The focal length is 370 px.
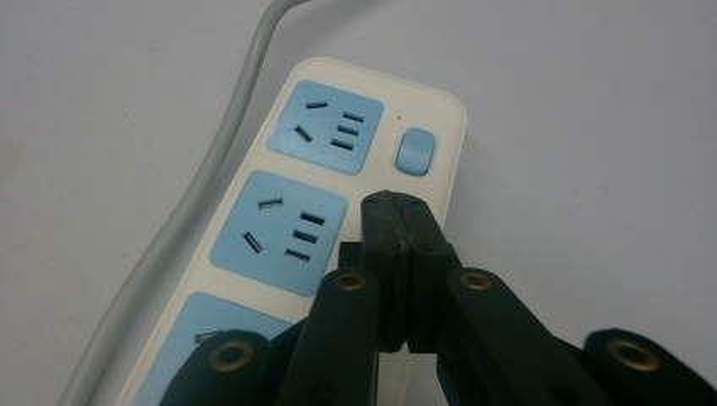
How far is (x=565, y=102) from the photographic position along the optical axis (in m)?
0.18

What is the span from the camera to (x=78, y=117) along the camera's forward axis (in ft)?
0.53

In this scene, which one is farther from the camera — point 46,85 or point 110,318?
point 46,85

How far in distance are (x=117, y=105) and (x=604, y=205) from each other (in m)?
0.22

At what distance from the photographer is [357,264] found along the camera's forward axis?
0.284 feet

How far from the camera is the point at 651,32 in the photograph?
8.17 inches

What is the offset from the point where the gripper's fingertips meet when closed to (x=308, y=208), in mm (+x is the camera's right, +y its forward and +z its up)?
(-24, 4, 5)

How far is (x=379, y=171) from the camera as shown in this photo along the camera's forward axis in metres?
0.12

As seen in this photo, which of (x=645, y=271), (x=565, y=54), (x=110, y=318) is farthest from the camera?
(x=565, y=54)

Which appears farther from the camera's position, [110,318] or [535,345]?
[110,318]

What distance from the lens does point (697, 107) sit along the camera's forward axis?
7.29 inches

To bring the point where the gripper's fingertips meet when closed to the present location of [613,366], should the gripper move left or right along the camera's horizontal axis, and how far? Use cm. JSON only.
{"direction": "right", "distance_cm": 2.9}

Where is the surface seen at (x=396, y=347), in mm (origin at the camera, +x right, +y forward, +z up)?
(8, 79, -31)

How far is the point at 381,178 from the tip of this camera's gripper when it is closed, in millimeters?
18

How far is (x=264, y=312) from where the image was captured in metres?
0.10

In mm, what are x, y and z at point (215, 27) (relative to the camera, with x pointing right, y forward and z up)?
(-74, 189, 90)

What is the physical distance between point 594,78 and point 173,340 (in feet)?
0.72

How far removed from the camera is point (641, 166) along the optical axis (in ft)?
0.55

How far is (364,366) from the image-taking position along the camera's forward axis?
0.172ft

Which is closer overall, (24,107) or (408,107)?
(408,107)

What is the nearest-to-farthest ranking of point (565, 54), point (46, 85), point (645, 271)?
point (645, 271), point (46, 85), point (565, 54)

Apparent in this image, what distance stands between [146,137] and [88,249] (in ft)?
0.17

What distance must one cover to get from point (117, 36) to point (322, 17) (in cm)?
10.4

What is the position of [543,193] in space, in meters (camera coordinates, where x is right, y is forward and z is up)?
(0.080, 0.158, 0.004)

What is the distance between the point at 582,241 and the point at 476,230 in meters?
0.04

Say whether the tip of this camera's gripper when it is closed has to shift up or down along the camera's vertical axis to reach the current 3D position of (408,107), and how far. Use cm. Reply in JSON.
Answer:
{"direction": "up", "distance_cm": 4.2}

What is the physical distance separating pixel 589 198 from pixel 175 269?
17.1 cm
